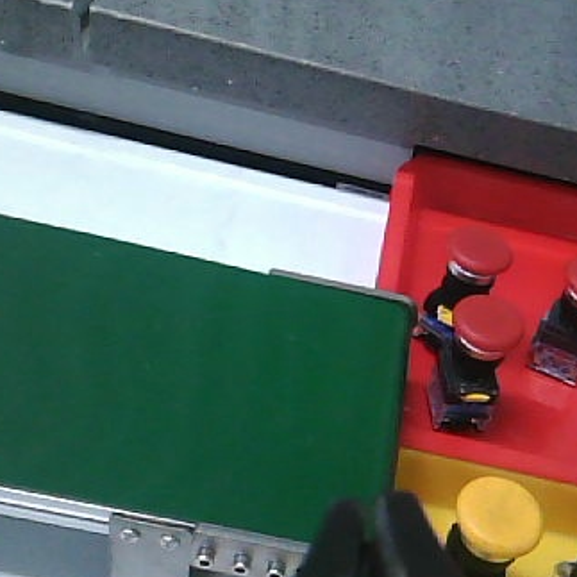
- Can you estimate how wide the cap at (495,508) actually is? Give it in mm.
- About 36mm
